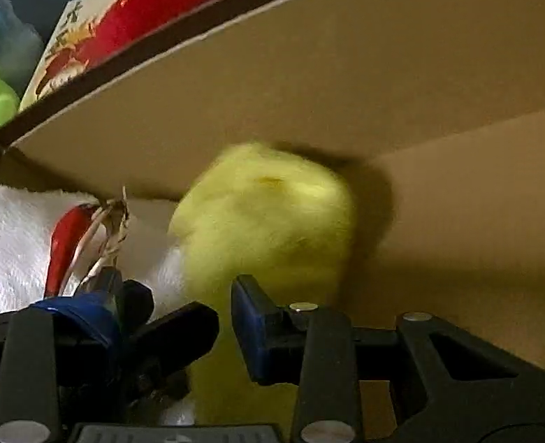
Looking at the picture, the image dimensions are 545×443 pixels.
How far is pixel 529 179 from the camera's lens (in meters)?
0.201

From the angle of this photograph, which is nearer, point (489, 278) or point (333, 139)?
point (489, 278)

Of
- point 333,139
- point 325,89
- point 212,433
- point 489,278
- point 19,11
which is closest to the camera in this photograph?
point 212,433

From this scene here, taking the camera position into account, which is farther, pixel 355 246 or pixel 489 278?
pixel 355 246

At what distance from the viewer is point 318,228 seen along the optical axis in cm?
20.4

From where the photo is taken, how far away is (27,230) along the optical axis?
22.0 centimetres

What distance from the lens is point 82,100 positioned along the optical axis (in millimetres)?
244

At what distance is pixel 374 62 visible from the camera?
0.206 meters

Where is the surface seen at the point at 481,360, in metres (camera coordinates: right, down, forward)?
(0.038, 0.025, 0.085)

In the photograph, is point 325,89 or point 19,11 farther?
point 19,11

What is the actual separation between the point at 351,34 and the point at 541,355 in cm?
14.3

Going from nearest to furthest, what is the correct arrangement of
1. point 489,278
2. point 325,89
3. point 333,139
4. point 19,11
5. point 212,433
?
point 212,433 → point 489,278 → point 325,89 → point 333,139 → point 19,11

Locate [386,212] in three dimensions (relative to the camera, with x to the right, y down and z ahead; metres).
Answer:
(0.052, -0.003, 0.234)

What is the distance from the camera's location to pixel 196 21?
0.683ft

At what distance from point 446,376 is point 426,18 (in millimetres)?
148

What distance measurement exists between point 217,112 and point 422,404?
0.620 feet

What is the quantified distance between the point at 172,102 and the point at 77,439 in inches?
7.77

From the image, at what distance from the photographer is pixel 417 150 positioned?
23.9cm

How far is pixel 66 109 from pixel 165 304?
4.57 inches

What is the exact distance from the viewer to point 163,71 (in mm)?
226

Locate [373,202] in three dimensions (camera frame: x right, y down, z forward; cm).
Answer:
(4.7, -0.8, 24.1)

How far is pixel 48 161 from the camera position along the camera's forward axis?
10.80 inches

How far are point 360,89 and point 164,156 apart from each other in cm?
10.9
